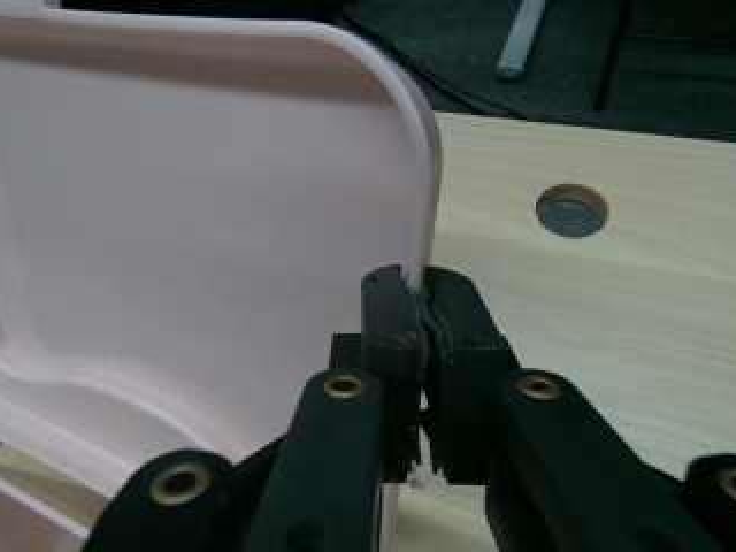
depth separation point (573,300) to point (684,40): 0.923 m.
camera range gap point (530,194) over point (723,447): 0.107 m.
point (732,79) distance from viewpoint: 1.189 m.
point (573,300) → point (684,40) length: 1.289 m.
